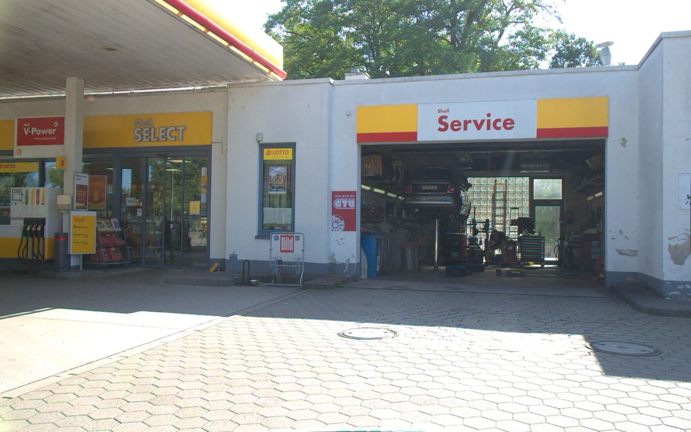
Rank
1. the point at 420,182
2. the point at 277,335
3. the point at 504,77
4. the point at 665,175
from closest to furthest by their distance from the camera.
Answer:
the point at 277,335 → the point at 665,175 → the point at 504,77 → the point at 420,182

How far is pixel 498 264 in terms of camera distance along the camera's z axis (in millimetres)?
19520

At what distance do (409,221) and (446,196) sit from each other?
4.61 meters

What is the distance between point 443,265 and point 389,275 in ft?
14.9

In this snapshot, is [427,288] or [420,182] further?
[420,182]

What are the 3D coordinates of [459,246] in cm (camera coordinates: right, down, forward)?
(385, 115, 2072)

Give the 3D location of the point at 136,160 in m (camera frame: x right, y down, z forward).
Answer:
(-6.80, -1.56, 18.40)

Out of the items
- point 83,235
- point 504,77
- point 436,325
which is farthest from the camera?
point 83,235

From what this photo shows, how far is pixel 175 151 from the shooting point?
15013 mm

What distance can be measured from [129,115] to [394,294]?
8.77 metres

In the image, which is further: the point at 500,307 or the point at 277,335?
the point at 500,307

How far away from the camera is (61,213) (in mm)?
14559

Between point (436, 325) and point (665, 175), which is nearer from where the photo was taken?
point (436, 325)

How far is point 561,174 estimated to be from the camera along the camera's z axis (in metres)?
20.7

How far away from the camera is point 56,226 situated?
47.3 ft

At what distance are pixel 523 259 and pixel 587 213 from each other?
2.86 m

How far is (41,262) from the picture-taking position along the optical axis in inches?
560

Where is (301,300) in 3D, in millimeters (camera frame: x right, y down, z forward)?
(-872, 1490, 10283)

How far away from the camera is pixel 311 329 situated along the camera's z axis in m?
7.68

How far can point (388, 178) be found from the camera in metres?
15.7

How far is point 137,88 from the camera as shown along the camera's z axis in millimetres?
15305

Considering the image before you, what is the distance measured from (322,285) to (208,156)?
5.10m

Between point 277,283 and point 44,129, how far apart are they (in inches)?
282
